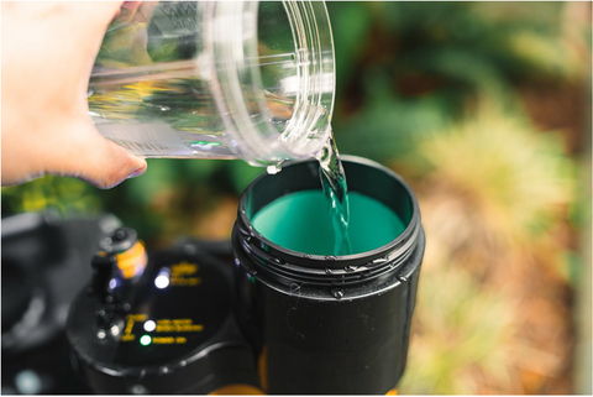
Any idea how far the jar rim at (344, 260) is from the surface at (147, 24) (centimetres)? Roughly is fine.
15cm
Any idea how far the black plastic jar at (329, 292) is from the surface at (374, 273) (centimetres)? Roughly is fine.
2cm
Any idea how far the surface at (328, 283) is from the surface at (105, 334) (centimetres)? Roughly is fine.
14cm
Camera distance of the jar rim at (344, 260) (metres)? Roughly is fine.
0.36m
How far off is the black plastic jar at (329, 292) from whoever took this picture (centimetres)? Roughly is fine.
36cm
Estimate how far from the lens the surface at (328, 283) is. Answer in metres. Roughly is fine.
0.36m
